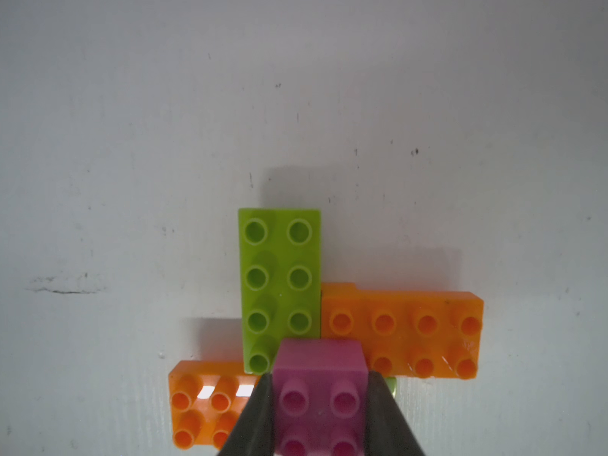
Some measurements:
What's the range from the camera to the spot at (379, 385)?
8.2 cm
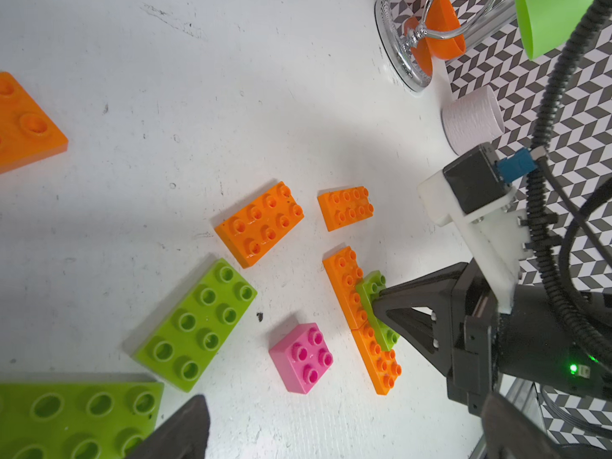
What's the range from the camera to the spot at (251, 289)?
18.0 cm
